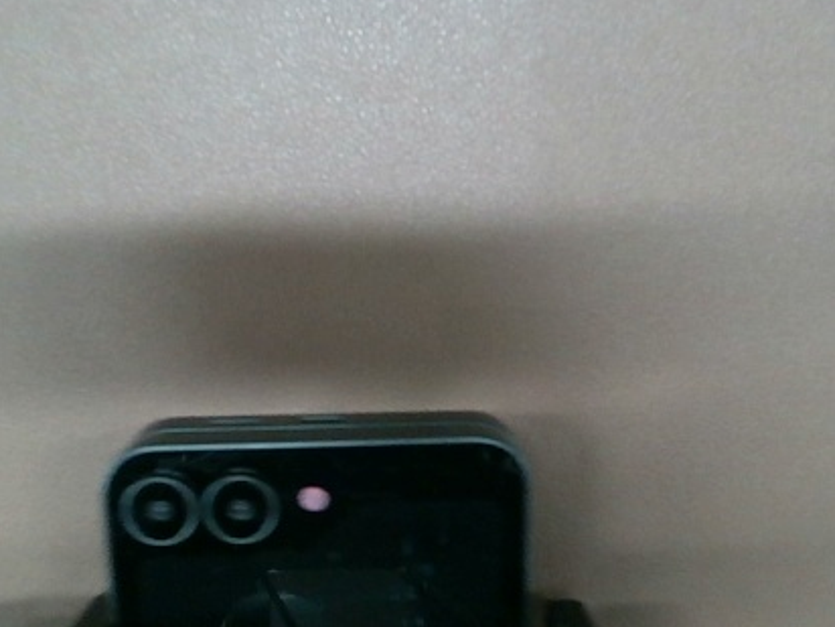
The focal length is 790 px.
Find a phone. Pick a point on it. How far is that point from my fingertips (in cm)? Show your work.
Where the fingertips would meet: at (342, 624), depth ~ 16.4 cm
Phone: at (319, 593), depth ~ 13.2 cm
Forward = object depth - fingertip depth = 13.2 - 16.4 = -3.2 cm
Right of the fingertips ~ -0.2 cm
Down from the fingertips ~ -1.7 cm
Distance = sqrt(forward**2 + right**2 + down**2) = sqrt((-3.2)**2 + (-0.2)**2 + (-1.7)**2) = 3.6 cm
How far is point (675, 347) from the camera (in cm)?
13.8
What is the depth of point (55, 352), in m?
0.14
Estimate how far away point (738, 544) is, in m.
0.15
